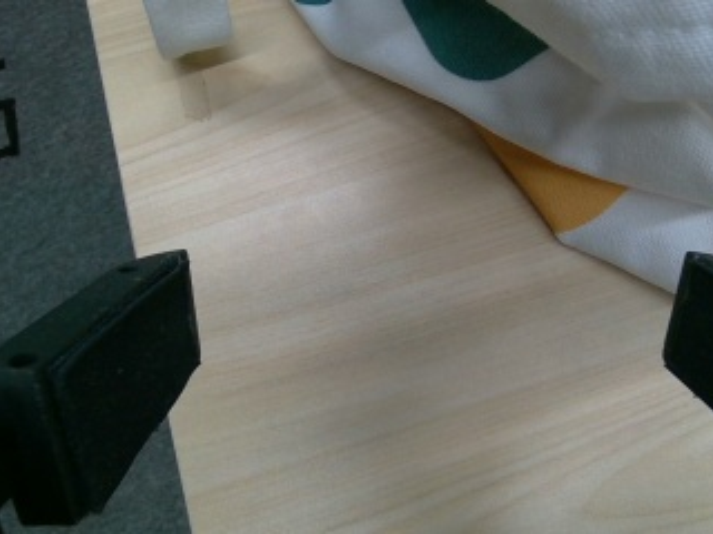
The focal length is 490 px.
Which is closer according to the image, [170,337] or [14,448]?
[14,448]

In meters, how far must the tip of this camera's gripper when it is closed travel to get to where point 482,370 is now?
0.050

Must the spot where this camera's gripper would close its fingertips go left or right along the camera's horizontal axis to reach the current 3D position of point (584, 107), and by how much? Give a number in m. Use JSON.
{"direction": "right", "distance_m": 0.037}

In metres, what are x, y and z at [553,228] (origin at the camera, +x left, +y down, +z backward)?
(-0.062, -0.012, -0.147)

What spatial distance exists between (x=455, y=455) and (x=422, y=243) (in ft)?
0.216

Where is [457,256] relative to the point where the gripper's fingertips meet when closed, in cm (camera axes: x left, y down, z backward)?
(-1.4, -0.5, -4.4)

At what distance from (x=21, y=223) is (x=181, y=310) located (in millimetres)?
985

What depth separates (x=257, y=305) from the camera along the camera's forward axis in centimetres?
15.9

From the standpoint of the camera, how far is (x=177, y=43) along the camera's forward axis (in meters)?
0.157

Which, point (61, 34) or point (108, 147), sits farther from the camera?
point (61, 34)

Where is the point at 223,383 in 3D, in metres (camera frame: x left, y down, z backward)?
(0.041, 0.037, -0.155)

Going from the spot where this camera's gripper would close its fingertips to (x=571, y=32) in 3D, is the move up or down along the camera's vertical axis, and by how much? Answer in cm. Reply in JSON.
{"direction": "up", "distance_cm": 4.5}

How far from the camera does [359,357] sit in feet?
0.497

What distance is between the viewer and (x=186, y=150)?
0.175 metres

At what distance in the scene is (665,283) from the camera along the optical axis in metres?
0.136

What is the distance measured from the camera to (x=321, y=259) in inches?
6.30

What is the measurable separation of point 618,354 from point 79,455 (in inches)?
5.46

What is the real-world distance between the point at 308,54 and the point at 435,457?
144mm

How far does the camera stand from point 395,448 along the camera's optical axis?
14.4 cm

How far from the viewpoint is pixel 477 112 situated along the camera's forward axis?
0.134 meters

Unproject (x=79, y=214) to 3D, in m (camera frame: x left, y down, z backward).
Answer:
(0.484, -0.092, -0.887)

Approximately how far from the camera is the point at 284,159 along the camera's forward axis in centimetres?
17.0

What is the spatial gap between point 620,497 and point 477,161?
112mm

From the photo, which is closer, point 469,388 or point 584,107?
point 584,107

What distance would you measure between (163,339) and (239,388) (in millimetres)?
76

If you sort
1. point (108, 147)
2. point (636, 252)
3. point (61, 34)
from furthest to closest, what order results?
point (61, 34) > point (108, 147) > point (636, 252)

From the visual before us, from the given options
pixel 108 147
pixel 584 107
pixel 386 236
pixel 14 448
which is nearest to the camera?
pixel 14 448
